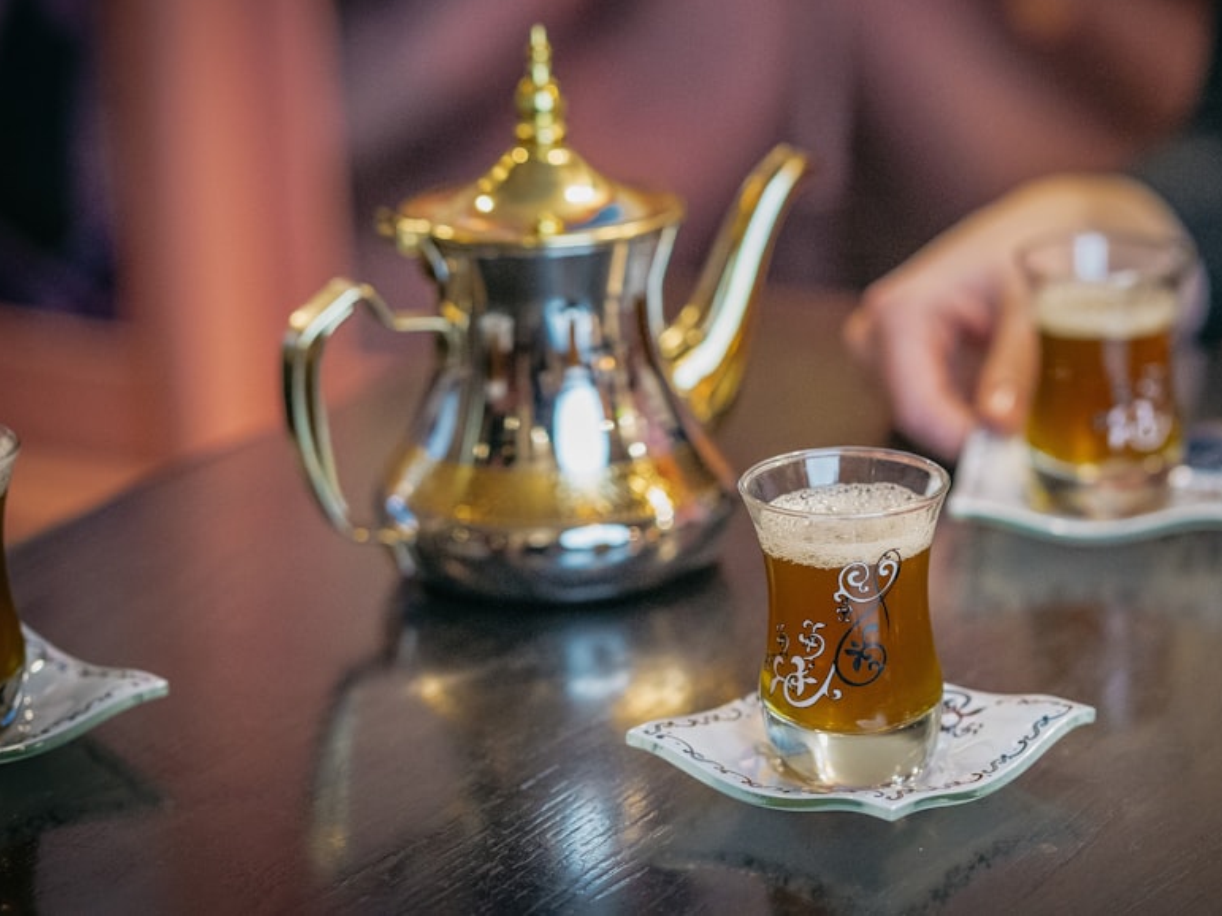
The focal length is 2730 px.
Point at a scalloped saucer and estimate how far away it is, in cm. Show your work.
Pixel: (945, 780)
Endpoints: (631, 745), (1094, 720)
Apparent size = sqrt((1094 - 631)^2 + (745 - 720)^2) = 464 px
Physical size ≈ 12.6 cm
Distance from the camera = focal length * physical size / apparent size = 2730 * 12.6 / 464 = 74.1 cm
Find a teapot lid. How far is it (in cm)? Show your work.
Pixel: (533, 186)
Endpoints: (384, 224), (675, 198)
Apparent size = sqrt((675 - 384)^2 + (224 - 198)^2) = 292 px
Physical size ≈ 9.2 cm
Distance from the camera = focal length * physical size / apparent size = 2730 * 9.2 / 292 = 86.0 cm
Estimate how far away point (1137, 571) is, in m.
0.899
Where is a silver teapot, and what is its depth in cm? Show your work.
Pixel: (553, 373)
Endpoints: (463, 591), (625, 187)
Apparent size = sqrt((625 - 463)^2 + (591 - 187)^2) = 435 px
Physical size ≈ 13.7 cm
Distance from the camera = focal length * physical size / apparent size = 2730 * 13.7 / 435 = 86.0 cm
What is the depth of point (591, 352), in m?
0.862
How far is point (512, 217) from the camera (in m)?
0.845
